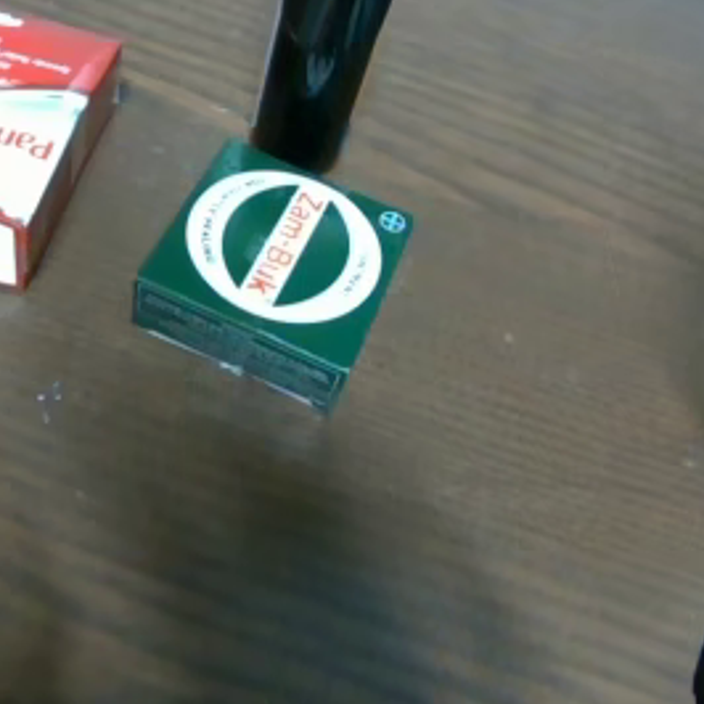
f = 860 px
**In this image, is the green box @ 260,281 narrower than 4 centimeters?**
No

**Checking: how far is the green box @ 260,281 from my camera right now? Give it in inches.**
About 9.2 inches

